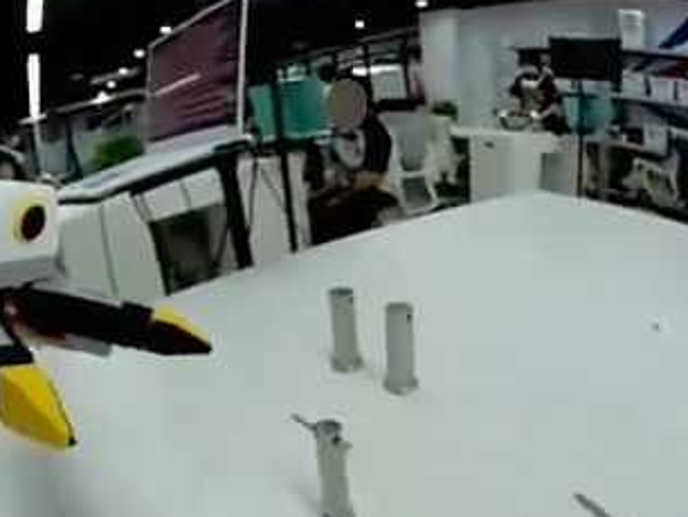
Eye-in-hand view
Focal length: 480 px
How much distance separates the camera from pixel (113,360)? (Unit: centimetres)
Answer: Around 43.1cm
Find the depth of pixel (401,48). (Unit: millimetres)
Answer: Around 5606mm
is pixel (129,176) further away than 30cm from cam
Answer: Yep
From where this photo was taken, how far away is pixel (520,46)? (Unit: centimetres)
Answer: Around 517.8cm
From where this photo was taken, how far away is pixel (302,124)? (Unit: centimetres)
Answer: Around 193.0cm
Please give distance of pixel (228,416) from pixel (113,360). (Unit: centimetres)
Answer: Around 18.1cm
